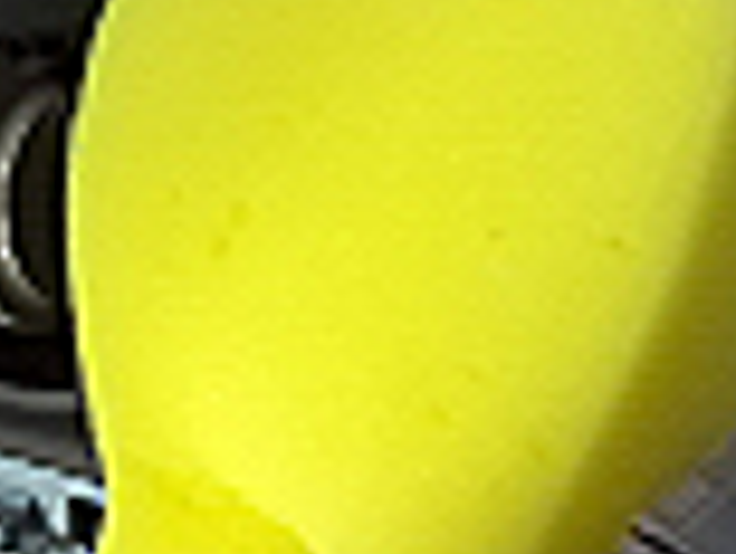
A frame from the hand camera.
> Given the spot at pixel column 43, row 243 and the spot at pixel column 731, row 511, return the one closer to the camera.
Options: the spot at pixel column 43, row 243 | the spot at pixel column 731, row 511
the spot at pixel column 43, row 243
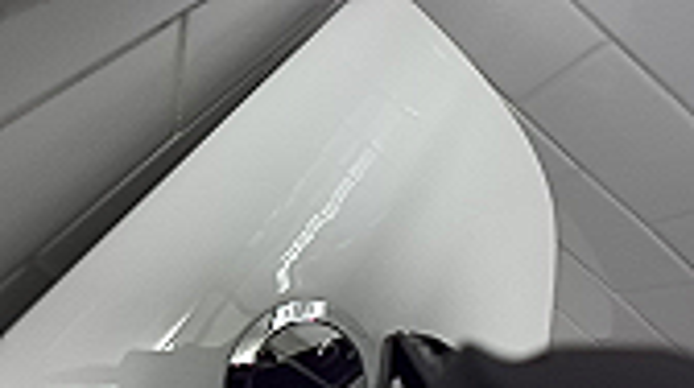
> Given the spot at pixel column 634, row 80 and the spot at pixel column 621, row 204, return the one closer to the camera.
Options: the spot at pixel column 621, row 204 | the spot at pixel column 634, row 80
the spot at pixel column 634, row 80
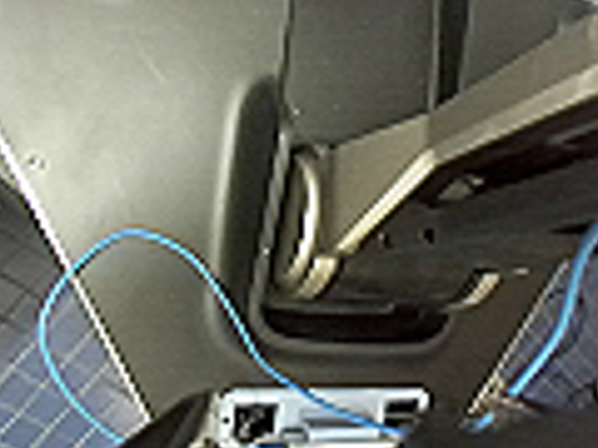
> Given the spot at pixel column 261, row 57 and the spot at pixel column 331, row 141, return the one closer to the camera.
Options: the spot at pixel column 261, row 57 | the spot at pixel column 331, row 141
the spot at pixel column 261, row 57
